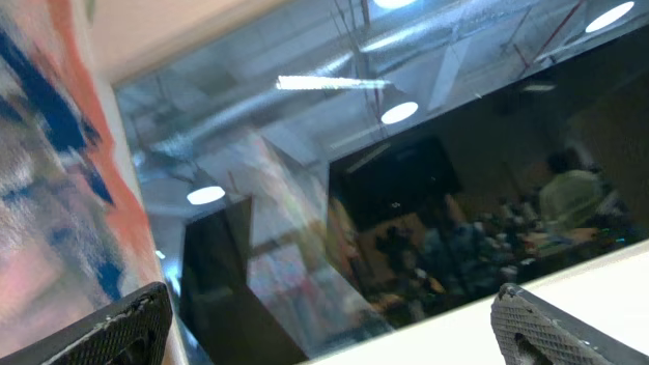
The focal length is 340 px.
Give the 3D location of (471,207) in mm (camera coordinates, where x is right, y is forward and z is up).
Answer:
(339, 771, -59)

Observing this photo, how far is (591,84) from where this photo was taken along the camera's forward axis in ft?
2.436

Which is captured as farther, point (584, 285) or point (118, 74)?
point (118, 74)

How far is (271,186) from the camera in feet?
2.826

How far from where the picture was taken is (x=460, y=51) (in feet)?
2.624

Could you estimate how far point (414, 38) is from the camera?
821mm

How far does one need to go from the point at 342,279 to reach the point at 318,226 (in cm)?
13.8

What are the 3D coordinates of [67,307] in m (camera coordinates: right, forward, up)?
(-0.467, 0.611, -0.228)

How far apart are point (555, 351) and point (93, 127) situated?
3.275 ft

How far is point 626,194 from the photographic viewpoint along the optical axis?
713mm

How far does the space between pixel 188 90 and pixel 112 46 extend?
0.846 ft

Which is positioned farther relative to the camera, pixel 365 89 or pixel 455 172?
pixel 365 89

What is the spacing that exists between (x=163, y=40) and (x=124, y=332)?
102.6 cm

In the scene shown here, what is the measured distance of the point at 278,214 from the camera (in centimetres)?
85.0

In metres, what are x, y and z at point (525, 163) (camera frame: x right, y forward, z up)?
(0.459, 0.761, 0.044)

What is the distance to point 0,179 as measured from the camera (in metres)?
0.577

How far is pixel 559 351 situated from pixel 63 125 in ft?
3.063

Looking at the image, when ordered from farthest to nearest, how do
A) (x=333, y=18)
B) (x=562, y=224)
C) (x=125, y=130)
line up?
(x=125, y=130) > (x=333, y=18) > (x=562, y=224)

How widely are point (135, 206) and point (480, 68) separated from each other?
928 mm

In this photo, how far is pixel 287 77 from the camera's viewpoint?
879 millimetres

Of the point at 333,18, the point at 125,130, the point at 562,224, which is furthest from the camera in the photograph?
the point at 125,130

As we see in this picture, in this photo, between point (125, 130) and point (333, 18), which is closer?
point (333, 18)

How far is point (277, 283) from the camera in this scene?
2.712ft
